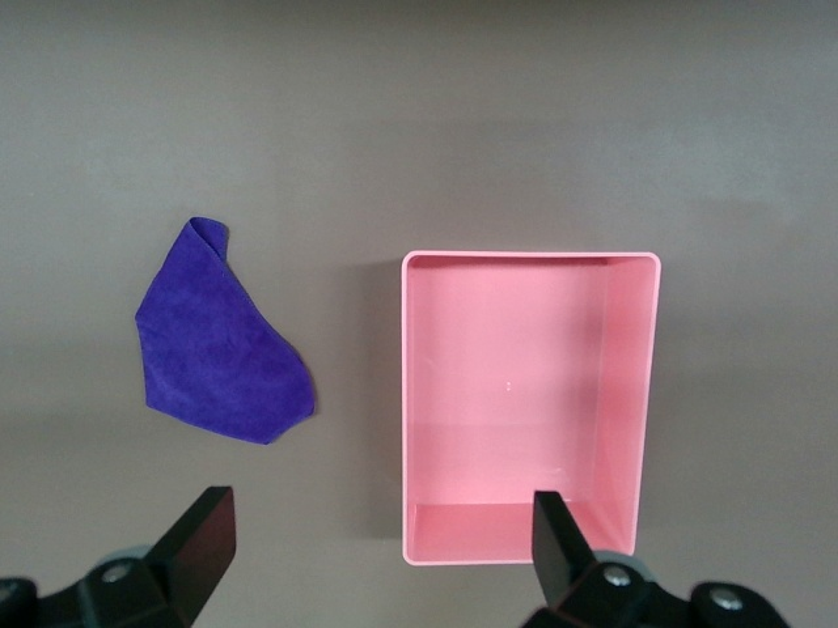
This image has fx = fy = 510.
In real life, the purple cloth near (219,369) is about 22.5 centimeters long.
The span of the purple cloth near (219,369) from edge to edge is 15.5 centimeters.
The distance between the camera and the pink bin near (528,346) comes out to 57.8 centimeters.
